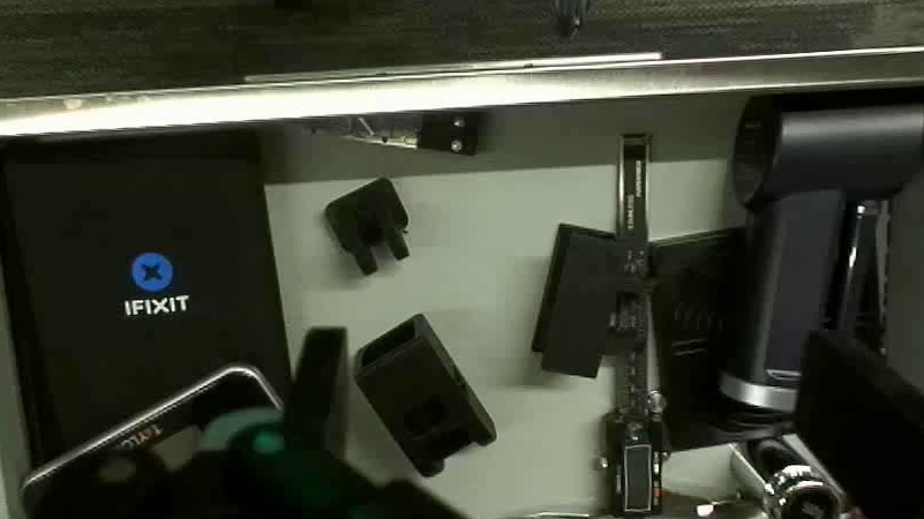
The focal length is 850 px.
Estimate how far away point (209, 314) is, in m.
0.453
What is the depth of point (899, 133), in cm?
42.5
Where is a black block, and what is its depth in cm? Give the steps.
Location: (415, 389)
Endpoints: (382, 337), (456, 451)
Size in pixels = √((456 - 382)² + (451 - 337)²) = 136 px
Actual size ≈ 7.4 cm
Distance = focal length × actual size / size in pixels = 850 × 7.4 / 136 = 46.2 cm
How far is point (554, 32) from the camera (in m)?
1.264
